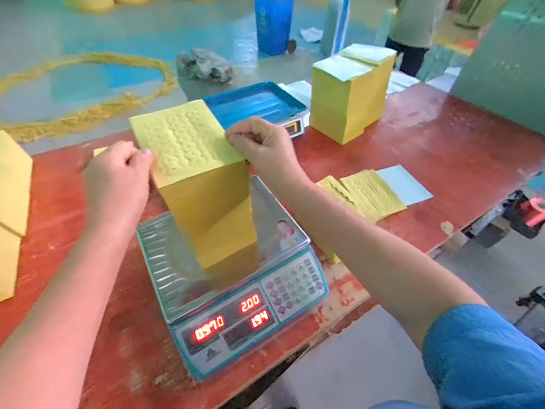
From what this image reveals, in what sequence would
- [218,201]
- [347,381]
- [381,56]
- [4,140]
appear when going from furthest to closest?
[347,381] > [381,56] > [4,140] > [218,201]

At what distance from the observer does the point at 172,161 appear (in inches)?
12.54

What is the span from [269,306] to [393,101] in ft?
3.463

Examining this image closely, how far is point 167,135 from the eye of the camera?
0.352m

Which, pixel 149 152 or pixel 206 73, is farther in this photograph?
pixel 206 73

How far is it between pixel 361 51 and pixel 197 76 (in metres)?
1.193

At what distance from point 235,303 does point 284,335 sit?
121 millimetres

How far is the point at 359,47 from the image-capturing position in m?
0.816

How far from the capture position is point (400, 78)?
109.9 cm

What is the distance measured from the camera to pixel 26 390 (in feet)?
0.575

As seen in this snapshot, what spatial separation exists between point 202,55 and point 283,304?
1823 mm

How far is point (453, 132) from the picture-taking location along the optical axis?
92.0 cm

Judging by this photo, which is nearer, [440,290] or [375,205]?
[440,290]

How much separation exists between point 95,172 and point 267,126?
204 millimetres

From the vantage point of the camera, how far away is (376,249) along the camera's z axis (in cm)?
30.3

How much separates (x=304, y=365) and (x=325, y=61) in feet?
4.476

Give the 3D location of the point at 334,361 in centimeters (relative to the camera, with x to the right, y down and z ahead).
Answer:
(31.1, 78.4, 122.3)

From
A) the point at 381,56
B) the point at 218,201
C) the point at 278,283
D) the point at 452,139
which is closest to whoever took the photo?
the point at 218,201

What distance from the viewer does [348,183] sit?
709 millimetres

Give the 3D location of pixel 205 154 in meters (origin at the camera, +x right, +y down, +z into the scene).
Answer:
(-0.092, -0.069, 0.334)

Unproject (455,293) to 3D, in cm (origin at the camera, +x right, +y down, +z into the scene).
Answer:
(20.9, 10.1, 27.9)

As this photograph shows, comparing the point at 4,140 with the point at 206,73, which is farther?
the point at 206,73

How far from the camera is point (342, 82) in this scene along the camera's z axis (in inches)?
27.74
